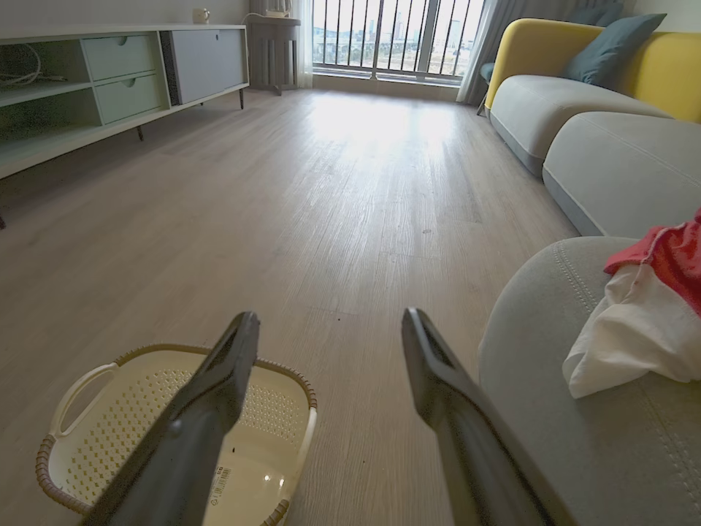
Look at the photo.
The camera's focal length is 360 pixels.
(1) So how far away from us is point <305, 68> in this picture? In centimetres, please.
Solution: Roughly 346cm.
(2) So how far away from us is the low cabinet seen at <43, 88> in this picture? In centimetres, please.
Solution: Roughly 111cm.
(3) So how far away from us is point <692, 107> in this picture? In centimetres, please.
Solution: Roughly 150cm.
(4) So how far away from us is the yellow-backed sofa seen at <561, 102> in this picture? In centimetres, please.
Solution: Roughly 157cm.
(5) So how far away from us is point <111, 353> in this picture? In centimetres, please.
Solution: Roughly 68cm.
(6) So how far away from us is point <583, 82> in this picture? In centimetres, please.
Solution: Roughly 213cm.
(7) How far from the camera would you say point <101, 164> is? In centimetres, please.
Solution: Somewhere near 154cm.
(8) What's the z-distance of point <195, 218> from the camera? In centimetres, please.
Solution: The camera is 117cm from point <195, 218>.
